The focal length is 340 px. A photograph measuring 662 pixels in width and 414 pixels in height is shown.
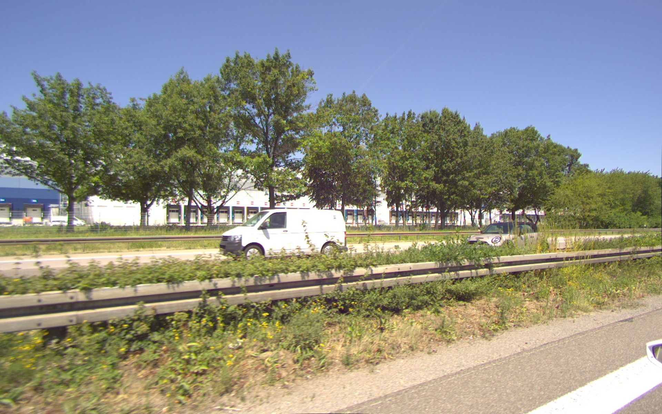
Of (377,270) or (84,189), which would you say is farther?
(84,189)

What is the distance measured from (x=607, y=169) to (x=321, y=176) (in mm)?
54398

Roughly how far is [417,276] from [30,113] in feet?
134

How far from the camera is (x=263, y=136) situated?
4091cm

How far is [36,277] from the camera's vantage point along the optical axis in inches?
325

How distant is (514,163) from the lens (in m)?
61.1

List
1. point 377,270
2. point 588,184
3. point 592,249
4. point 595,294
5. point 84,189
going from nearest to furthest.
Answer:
point 377,270
point 595,294
point 592,249
point 84,189
point 588,184

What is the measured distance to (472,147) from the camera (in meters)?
50.8

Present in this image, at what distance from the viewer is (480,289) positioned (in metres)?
5.82

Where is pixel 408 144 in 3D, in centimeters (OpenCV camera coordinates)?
(1092, -910, 4973)

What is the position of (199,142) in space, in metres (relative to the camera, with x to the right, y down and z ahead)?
(-12.91, -6.21, 32.65)

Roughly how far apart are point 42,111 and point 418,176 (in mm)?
41186

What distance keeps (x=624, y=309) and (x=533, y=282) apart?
146 cm

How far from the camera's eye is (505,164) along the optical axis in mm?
58451

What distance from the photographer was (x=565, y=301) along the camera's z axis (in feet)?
18.1

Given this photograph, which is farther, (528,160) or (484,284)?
(528,160)

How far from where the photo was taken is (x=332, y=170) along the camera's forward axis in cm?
4812

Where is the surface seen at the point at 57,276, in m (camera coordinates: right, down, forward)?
(-6.85, 1.59, 8.43)

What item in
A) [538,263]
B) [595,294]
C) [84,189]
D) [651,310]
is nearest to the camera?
[651,310]

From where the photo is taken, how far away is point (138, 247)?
18.6 m

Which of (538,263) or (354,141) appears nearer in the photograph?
(538,263)

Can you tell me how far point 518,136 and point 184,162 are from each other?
185 ft

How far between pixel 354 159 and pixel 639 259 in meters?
41.4
